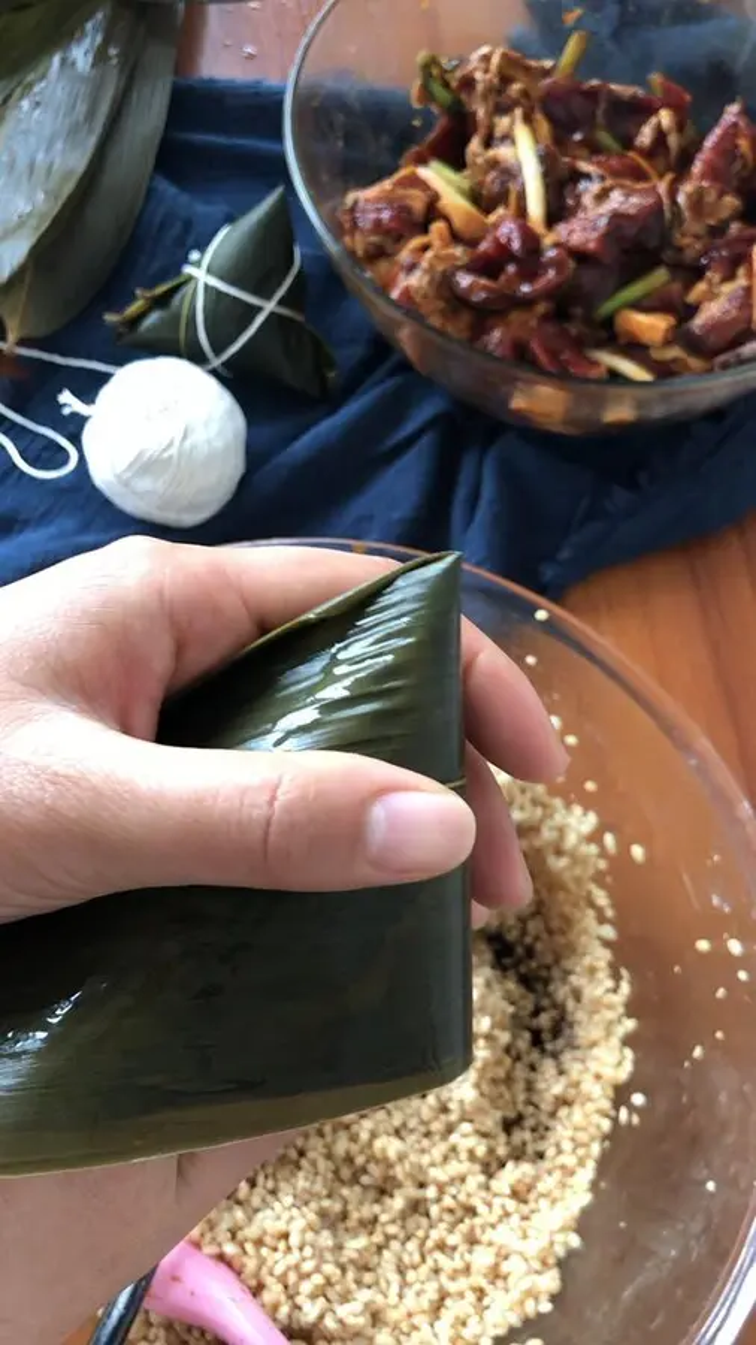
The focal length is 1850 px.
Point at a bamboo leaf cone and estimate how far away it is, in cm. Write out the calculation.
Location: (229, 316)
Endpoints: (106, 316), (304, 307)
Size in the image = √((304 − 106)² + (316 − 307)²) = 198 px
Real size ≈ 7.2 cm
Depth = focal length × real size / size in the image = 1850 × 7.2 / 198 = 67.3 cm
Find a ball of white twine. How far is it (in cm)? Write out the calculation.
Location: (165, 443)
Endpoints: (115, 374), (215, 513)
Size in the image = √((215 − 115)² + (513 − 374)²) = 171 px
Real size ≈ 5.9 cm
Depth = focal length × real size / size in the image = 1850 × 5.9 / 171 = 63.8 cm
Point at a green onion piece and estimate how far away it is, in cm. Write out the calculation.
Location: (531, 171)
Endpoints: (517, 108), (541, 229)
Size in the image = √((541 − 517)² + (229 − 108)²) = 123 px
Real size ≈ 4.3 cm
Depth = focal length × real size / size in the image = 1850 × 4.3 / 123 = 64.7 cm
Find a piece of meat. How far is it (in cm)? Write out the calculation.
Location: (514, 281)
Endpoints: (454, 293), (571, 269)
Size in the image = √((571 − 454)² + (293 − 269)²) = 119 px
Real size ≈ 4.0 cm
Depth = focal length × real size / size in the image = 1850 × 4.0 / 119 = 62.2 cm
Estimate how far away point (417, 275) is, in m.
0.631
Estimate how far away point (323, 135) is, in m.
0.684
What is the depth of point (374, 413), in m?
0.673
